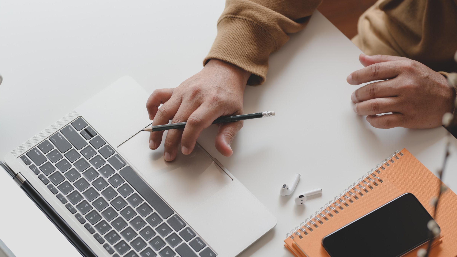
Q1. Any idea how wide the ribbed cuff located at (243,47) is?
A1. Around 4.0 inches.

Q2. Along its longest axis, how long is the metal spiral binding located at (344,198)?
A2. Around 7.5 inches.

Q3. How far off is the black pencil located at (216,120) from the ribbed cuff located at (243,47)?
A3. Around 5.2 inches.

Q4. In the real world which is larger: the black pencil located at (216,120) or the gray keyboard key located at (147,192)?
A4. The black pencil.

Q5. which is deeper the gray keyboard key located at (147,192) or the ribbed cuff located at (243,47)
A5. The ribbed cuff.

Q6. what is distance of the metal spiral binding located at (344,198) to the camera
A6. Around 26.7 inches.

